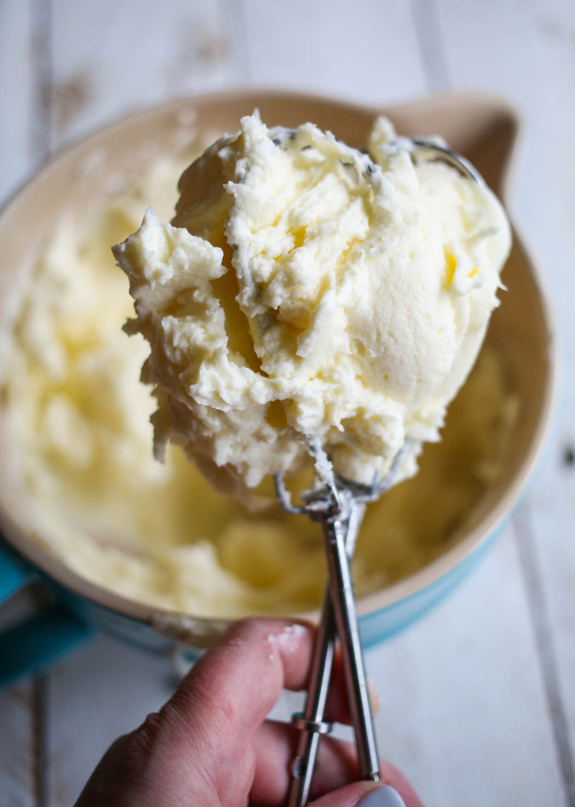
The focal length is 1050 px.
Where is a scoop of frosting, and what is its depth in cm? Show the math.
Pixel: (310, 300)
Edge pixels: (153, 416), (488, 191)
Size in pixels = √((488 - 153)² + (416 - 191)²) = 404 px
Physical size ≈ 7.8 cm
Distance from the camera = focal length · physical size / size in pixels = 1050 · 7.8 / 404 = 20.3 cm
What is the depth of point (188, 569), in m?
0.268
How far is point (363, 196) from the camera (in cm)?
20.6
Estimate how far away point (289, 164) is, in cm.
20.6
